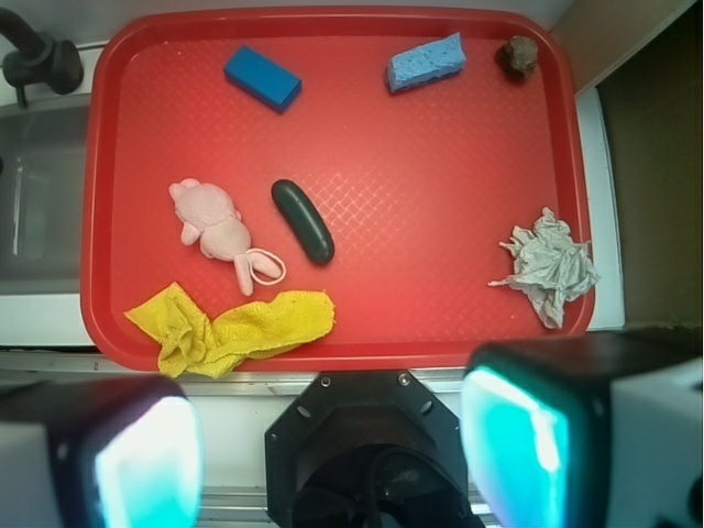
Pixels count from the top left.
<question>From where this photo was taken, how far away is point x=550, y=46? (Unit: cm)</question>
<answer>30.5 centimeters</answer>
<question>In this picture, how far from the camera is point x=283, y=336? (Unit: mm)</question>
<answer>279 millimeters</answer>
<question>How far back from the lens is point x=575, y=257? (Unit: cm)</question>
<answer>28.8 centimeters</answer>
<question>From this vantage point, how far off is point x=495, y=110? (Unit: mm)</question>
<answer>312 millimeters</answer>
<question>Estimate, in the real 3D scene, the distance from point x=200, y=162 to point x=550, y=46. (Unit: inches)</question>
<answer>12.8 inches</answer>
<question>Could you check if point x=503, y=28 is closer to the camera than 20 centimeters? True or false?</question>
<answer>False</answer>
